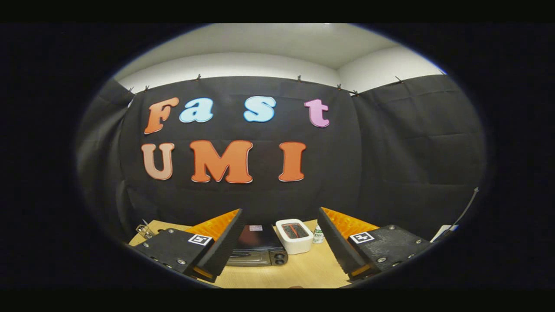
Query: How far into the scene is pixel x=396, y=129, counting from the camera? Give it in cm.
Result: Its depth is about 79cm.
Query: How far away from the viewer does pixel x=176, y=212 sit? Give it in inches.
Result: Pixel x=176, y=212 sits about 27in away.
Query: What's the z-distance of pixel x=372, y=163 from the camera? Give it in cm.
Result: The camera is 99cm from pixel x=372, y=163.
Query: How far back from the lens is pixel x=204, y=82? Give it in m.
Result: Approximately 0.77m.
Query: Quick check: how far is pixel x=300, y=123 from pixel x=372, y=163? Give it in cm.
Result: Best guess: 69cm.
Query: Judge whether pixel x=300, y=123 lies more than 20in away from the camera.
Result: yes
